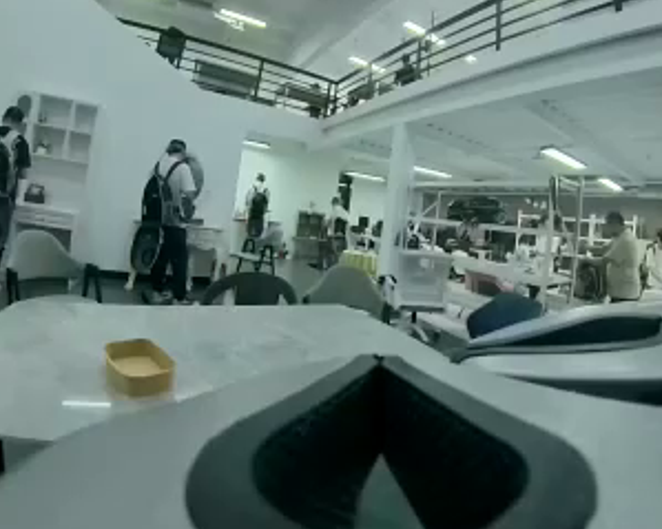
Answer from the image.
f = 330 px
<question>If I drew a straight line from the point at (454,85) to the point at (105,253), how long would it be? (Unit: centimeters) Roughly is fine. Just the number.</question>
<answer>404</answer>
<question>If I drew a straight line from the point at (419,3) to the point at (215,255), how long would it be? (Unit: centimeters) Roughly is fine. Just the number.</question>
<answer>572</answer>
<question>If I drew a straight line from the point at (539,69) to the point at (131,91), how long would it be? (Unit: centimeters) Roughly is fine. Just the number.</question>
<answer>405</answer>
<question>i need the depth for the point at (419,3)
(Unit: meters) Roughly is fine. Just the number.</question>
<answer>4.92</answer>
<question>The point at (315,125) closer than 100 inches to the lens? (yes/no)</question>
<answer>No.</answer>
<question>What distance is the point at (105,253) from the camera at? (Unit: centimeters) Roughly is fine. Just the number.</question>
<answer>333</answer>
